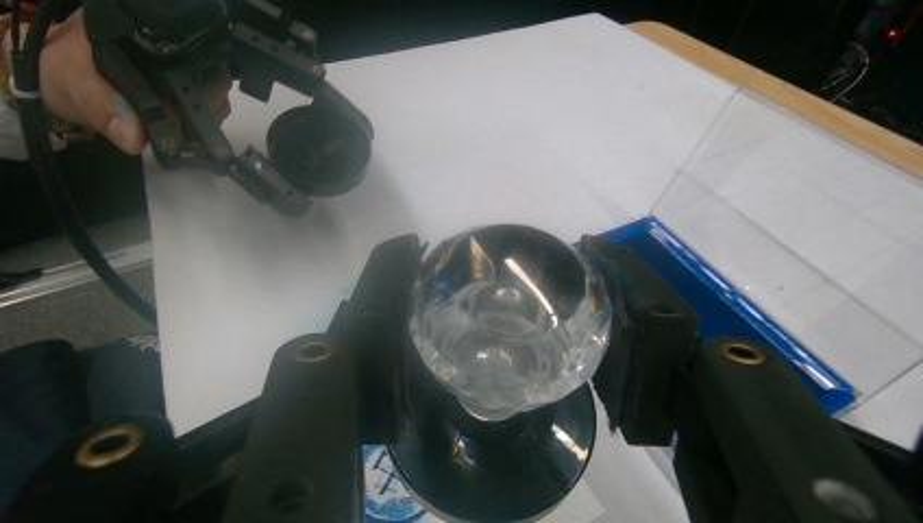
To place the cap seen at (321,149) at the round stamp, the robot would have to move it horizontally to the right in the image.
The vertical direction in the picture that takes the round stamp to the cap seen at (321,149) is up.
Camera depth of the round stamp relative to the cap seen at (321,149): closer.
